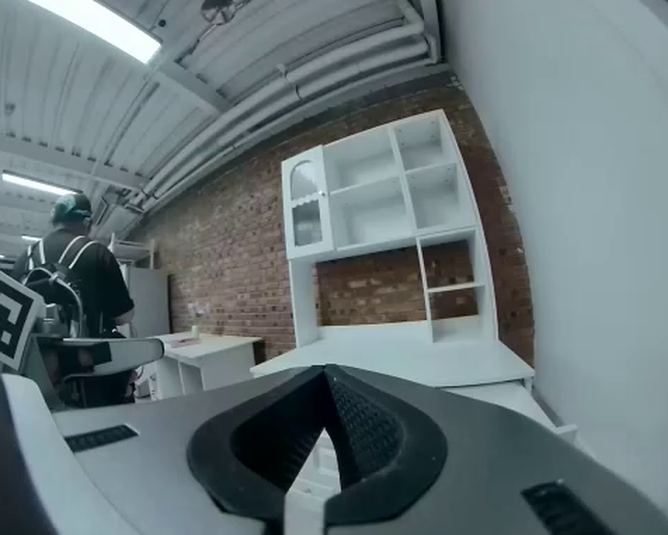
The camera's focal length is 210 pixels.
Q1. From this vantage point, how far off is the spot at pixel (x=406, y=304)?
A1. About 47.2 in.

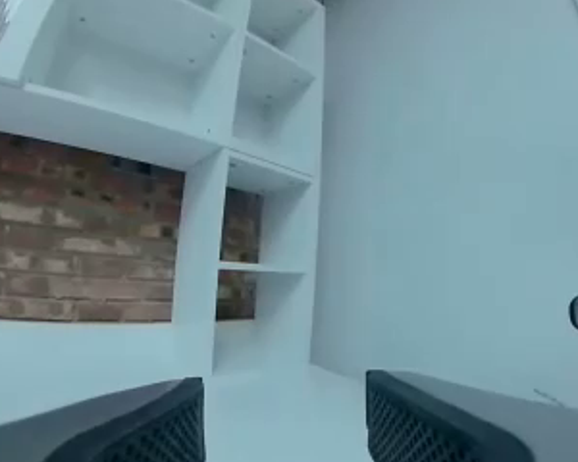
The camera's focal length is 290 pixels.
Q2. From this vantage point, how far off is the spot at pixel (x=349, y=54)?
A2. About 47.5 in.

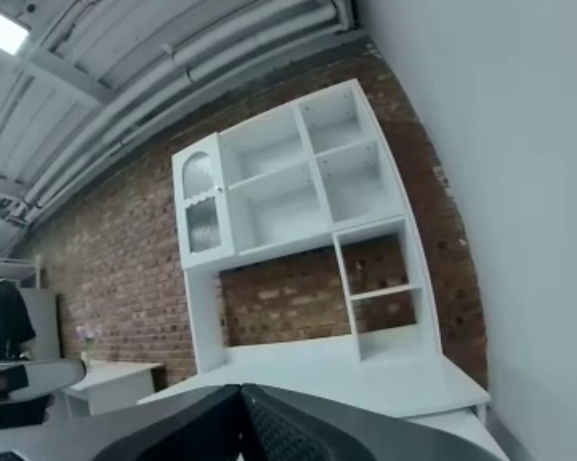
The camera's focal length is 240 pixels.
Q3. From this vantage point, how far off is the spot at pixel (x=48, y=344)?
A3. About 59.0 in.

